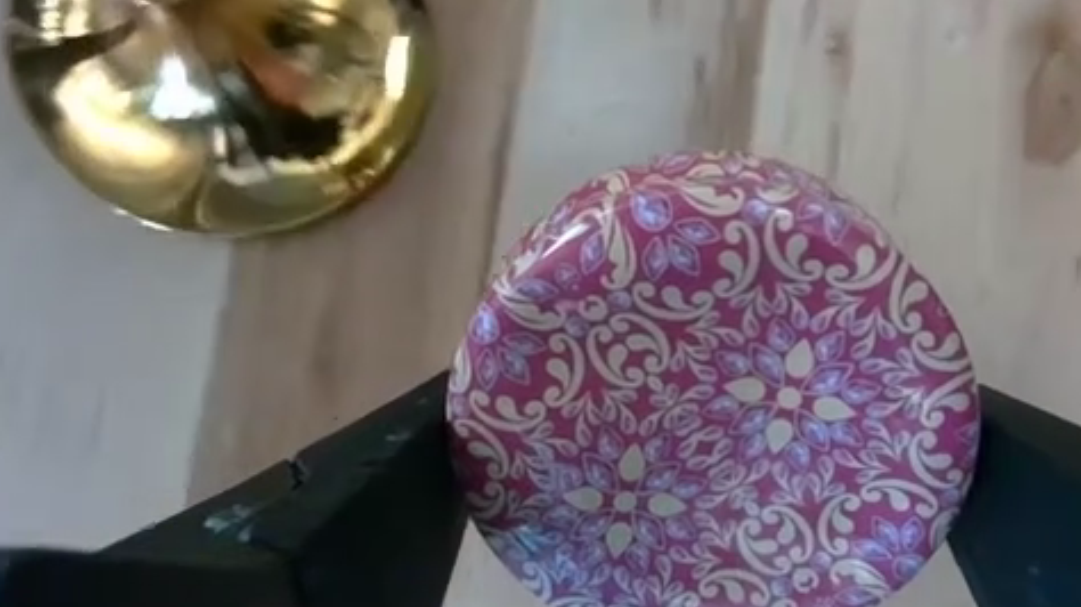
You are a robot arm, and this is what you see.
1. How broad is the squat pink patterned holder at (710,402)? (in centimetres) Tell me briefly.
Close to 5.8 cm.
